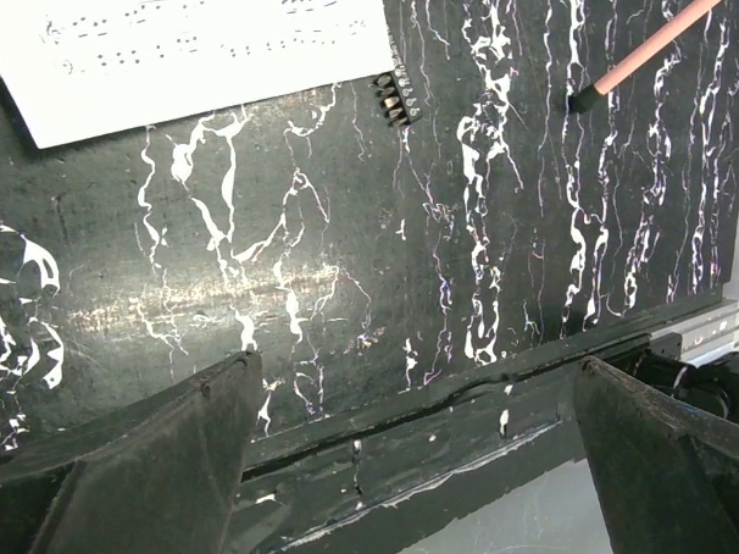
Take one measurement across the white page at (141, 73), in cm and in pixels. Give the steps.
Physical span: about 19.4 cm
Edge pixels: (0, 73), (377, 73)
Span in pixels = 377 - 0 = 377 px
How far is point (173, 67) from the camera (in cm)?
25.4
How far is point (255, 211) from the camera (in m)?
0.33
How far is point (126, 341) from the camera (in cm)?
29.8
